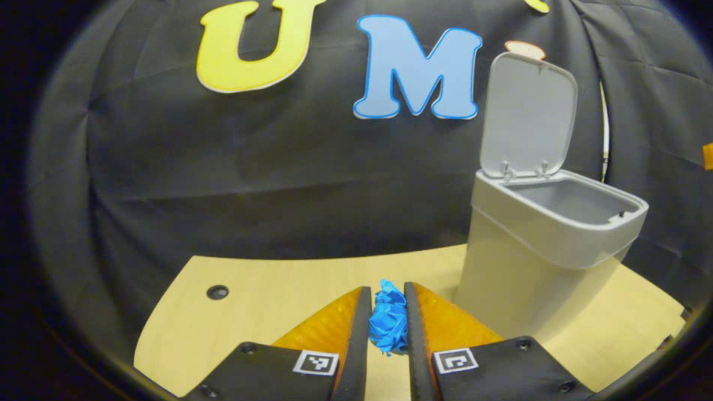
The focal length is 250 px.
### Find the depth of the spot at pixel (321,115). Give it in m. Number only.
0.556

### Checking: how far is the wooden desktop at (273,298) from the grey garbage bin at (543,249)? Give it in m. Number only.
0.491

### Compare the crumpled blue paper at (388,317) with the spot at pixel (315,200): which one is closer to the camera?
crumpled blue paper at (388,317)

### Who's farther from the camera here, the grey garbage bin at (543,249) or the spot at pixel (477,39)?
spot at pixel (477,39)

### The spot at pixel (330,263) or the wooden desktop at (273,298), which one's closer?
wooden desktop at (273,298)

### Answer this for the image: the spot at pixel (548,64) closer to the camera than the spot at pixel (397,215)?
yes

### Tell me if the spot at pixel (331,225) is beyond 1 meter from the camera.
no

